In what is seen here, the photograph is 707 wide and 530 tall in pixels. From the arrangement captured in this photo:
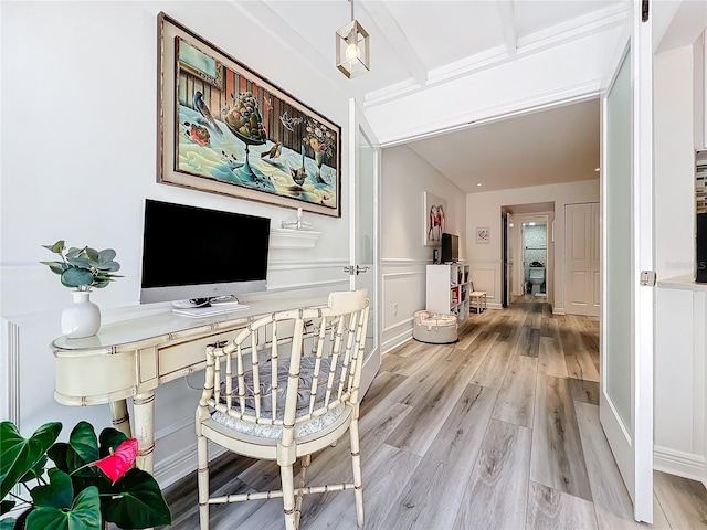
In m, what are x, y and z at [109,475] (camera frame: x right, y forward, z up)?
(-0.56, 0.70, -0.48)

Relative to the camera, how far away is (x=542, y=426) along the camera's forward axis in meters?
1.93

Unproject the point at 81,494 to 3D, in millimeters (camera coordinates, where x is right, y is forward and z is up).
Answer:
(-587, 659, -495)

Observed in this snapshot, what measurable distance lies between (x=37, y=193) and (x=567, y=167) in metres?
5.90

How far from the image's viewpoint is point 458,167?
483 cm

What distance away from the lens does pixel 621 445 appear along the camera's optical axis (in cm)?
146

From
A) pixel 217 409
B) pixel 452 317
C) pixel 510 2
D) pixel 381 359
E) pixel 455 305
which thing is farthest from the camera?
pixel 455 305

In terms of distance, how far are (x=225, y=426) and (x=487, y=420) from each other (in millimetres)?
1690

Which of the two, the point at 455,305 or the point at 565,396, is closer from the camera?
the point at 565,396

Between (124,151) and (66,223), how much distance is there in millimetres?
373

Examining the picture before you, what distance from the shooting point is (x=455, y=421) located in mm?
2002

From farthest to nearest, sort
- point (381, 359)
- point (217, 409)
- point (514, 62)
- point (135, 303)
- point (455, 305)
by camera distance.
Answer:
point (455, 305)
point (381, 359)
point (514, 62)
point (135, 303)
point (217, 409)

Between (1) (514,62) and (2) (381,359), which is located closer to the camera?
(1) (514,62)

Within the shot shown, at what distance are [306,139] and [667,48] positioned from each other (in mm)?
2005

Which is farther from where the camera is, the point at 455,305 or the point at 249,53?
the point at 455,305

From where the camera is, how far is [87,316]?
3.14 feet

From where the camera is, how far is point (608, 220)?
1.75m

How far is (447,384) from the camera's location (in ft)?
8.46

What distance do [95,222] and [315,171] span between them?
1380 mm

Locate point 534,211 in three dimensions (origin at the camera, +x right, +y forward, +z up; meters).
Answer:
(4.37, 7.38, 1.30)

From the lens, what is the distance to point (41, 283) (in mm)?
1085

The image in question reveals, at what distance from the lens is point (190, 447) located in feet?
5.01

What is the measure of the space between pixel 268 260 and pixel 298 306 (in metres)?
0.46
